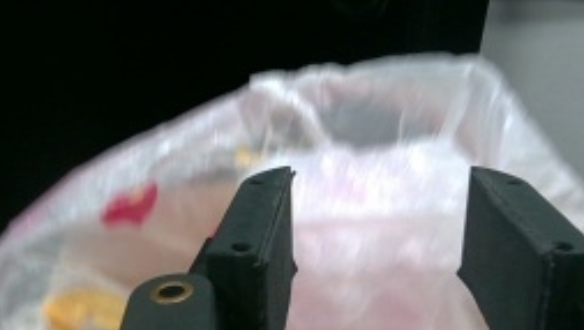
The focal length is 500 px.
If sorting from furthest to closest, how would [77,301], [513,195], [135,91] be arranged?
[135,91] → [77,301] → [513,195]

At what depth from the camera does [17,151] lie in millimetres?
1215

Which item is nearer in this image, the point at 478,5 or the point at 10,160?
the point at 10,160

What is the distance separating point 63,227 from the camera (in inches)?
6.59

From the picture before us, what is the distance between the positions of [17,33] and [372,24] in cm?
98.6

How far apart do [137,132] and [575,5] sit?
1.286m

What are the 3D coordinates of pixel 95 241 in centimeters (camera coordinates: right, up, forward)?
(-6.1, -2.4, 16.3)

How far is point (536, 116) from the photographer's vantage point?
5.139ft

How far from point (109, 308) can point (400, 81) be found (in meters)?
0.131

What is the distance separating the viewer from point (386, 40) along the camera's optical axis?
1.628m

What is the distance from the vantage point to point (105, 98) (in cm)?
127.8

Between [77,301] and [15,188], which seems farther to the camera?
[15,188]

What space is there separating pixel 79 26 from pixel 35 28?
0.088 metres

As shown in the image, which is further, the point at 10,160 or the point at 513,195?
the point at 10,160

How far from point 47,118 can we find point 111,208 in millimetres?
1175

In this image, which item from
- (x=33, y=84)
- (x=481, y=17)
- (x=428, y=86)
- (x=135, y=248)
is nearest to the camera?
(x=135, y=248)

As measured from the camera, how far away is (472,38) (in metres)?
1.445

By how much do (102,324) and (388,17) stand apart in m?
1.596

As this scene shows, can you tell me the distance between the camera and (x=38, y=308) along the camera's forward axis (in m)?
0.140

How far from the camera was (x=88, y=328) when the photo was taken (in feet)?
0.431

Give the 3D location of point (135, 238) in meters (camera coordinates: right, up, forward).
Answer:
(-0.050, -0.024, 0.166)

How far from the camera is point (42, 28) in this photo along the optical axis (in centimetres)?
115.3

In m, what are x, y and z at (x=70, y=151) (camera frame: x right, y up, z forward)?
(-0.537, 0.033, 1.280)
